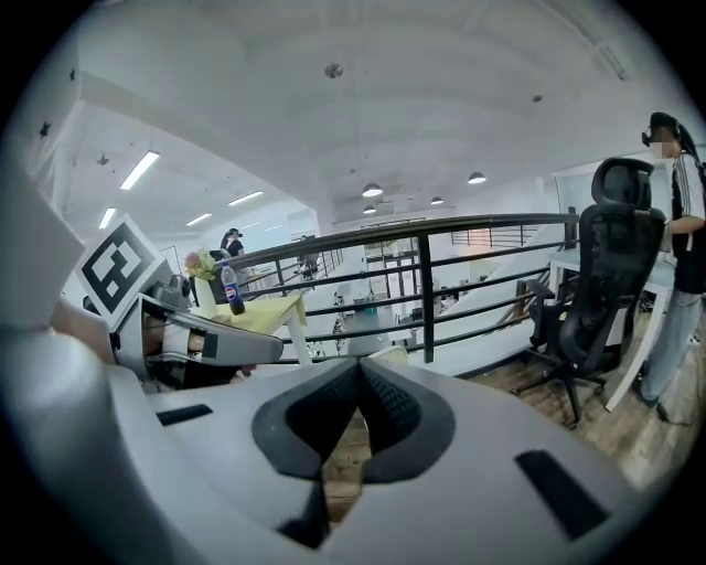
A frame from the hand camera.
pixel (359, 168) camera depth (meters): 4.34
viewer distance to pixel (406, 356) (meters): 0.51
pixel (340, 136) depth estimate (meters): 2.97
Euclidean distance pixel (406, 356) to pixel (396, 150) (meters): 4.96
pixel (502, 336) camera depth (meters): 1.01
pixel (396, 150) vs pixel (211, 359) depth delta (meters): 3.65
